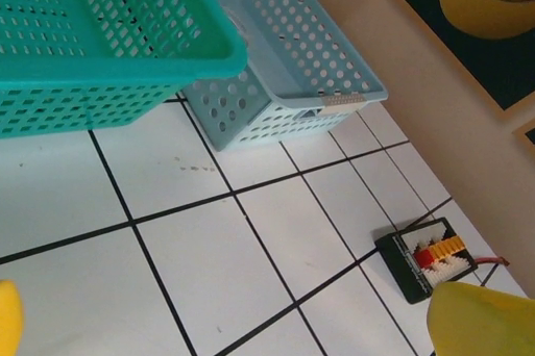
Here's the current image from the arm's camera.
Query: If the teal basket @ <43, 15> were slid to the light blue basket @ <305, 79>, which way would it move in the image, down or up?
Result: down
Query: Does forward motion of 200 millimetres put the gripper's fingertips on the near side of the point level with the light blue basket @ <305, 79>? Reply YES or NO.
Result: YES
Query: With the gripper held still, toward which side of the image should the teal basket @ <43, 15> be moved to come in line with it?
Result: right
Query: With respect to the teal basket @ <43, 15>, where is the light blue basket @ <305, 79> in depth from the camera: closer or farther?
Result: farther
Query: Horizontally in the photo, is the path from the light blue basket @ <305, 79> to the teal basket @ <43, 15> to the right or to the left?
Result: left
